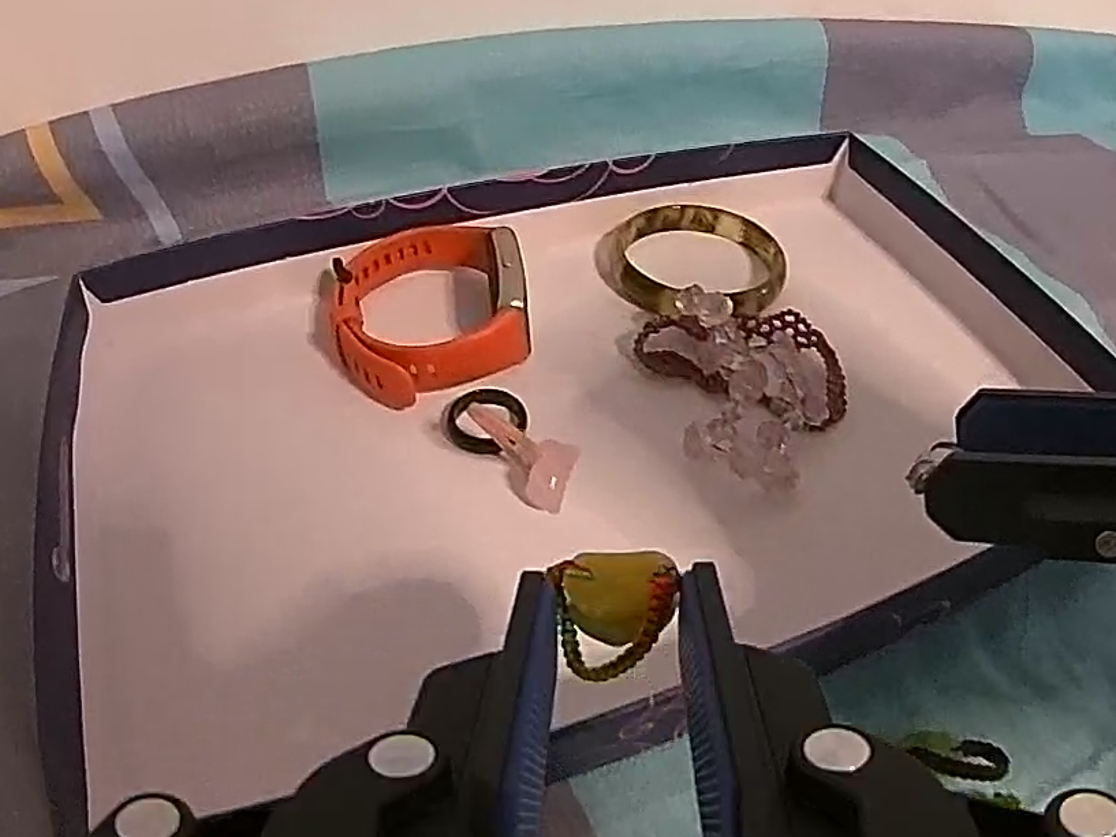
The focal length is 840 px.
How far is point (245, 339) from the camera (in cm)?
25.1
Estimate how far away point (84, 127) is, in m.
0.278
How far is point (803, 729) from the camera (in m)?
0.084
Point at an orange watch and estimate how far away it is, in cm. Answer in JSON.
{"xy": [395, 377], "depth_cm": 22.6}
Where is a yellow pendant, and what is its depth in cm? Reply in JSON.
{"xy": [607, 593], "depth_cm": 12.4}
